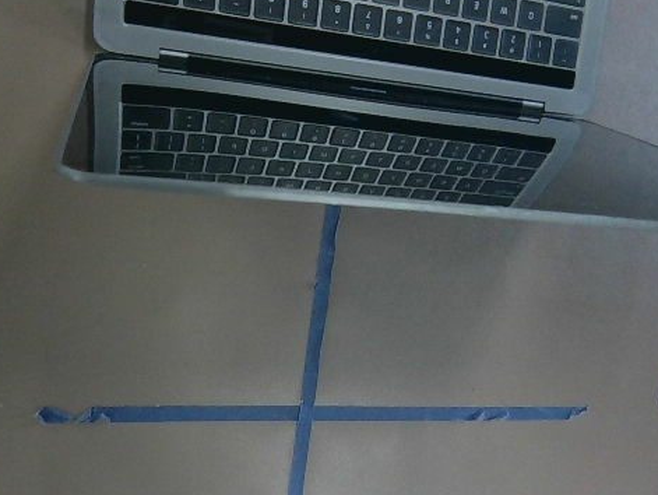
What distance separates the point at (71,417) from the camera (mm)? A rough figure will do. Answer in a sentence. From the viewpoint of this photo, the point at (71,417) is 366 millimeters away.
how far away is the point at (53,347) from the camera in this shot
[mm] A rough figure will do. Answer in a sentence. The point at (53,347) is at a depth of 357 millimeters.
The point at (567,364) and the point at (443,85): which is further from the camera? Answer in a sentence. In terms of distance to the camera, between the point at (567,364) and the point at (443,85) the larger belongs to the point at (567,364).
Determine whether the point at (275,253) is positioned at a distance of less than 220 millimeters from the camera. no
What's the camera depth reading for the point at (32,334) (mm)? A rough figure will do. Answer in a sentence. The point at (32,334) is at a depth of 352 millimeters.
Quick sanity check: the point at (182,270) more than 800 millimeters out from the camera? no
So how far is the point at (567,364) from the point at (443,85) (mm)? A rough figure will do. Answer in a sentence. The vector from the point at (567,364) to the point at (443,85) has a length of 219 millimeters.
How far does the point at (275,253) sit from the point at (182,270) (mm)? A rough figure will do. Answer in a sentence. The direct distance between the point at (182,270) and the point at (275,253) works out to 56 millimeters.
